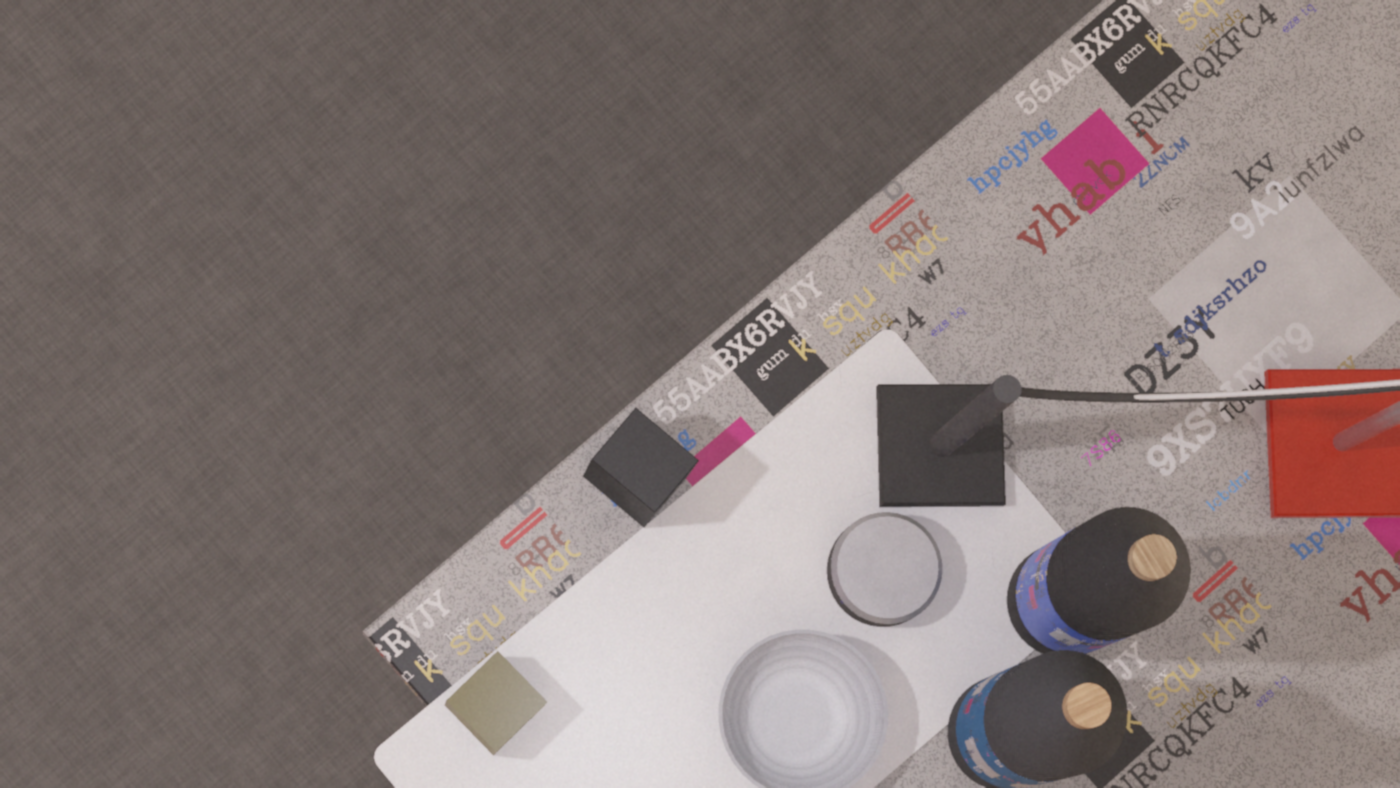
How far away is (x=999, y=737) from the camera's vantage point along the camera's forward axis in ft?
8.107

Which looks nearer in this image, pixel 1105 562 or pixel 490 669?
pixel 1105 562

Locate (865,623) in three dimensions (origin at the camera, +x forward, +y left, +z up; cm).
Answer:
(266.8, -12.6, -17.4)

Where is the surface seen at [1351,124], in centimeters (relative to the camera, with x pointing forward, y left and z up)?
(278.0, -51.5, 21.3)

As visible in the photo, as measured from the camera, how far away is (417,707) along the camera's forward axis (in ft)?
10.809

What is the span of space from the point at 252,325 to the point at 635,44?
0.461 m

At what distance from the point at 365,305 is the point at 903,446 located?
0.824 m

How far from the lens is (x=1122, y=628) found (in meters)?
2.457

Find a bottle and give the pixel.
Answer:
[1100,582]

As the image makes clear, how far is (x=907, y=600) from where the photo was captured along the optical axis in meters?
2.648

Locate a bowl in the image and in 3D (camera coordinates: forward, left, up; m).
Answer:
(803, 712), at (2.658, -0.078, -0.241)

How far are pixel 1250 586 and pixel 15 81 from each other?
1327 mm

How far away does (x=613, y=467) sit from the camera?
2580mm

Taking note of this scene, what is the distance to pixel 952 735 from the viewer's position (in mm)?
2648

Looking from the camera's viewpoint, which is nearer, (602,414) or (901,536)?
(901,536)

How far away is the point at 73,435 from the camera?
3302 millimetres

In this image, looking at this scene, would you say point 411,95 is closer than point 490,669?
No

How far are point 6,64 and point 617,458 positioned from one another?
3.412 ft

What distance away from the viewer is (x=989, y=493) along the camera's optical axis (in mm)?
2688
